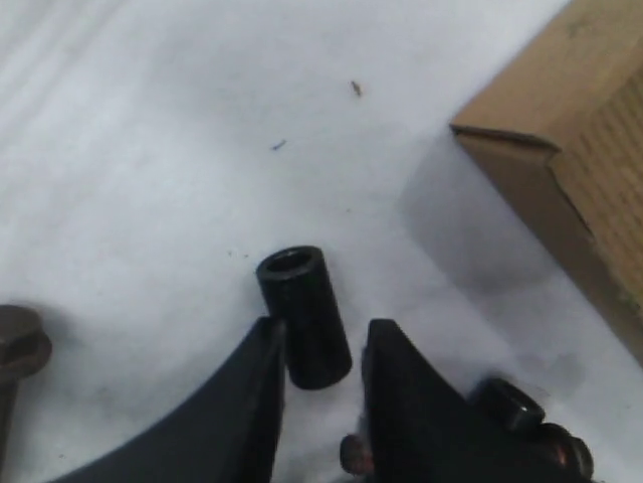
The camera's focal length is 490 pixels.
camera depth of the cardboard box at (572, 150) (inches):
4
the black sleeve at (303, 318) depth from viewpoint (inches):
4
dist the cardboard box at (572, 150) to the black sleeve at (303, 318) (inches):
3
